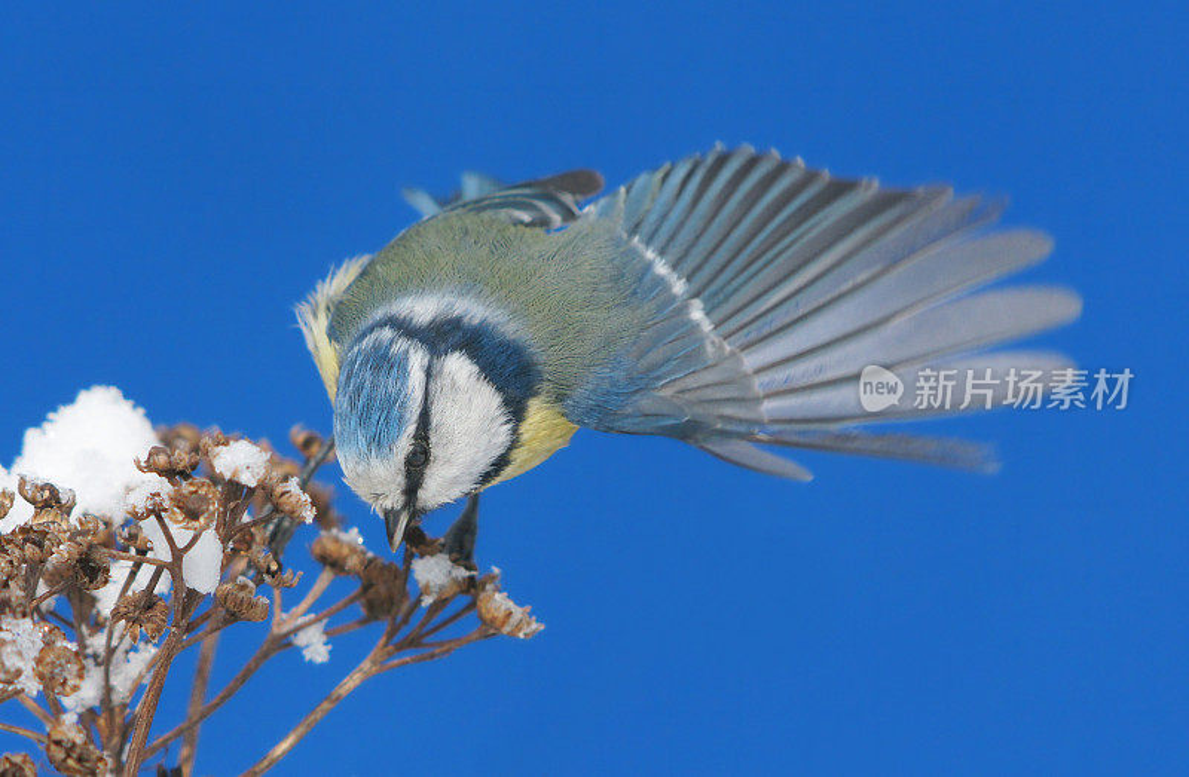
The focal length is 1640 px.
Give the depth of the blue tit located at (x=662, y=320) relative to the camera.
1. 45.1 centimeters 2. 92.8 centimeters 3. 190.9 centimeters 4. 21.9 centimeters
-> 4
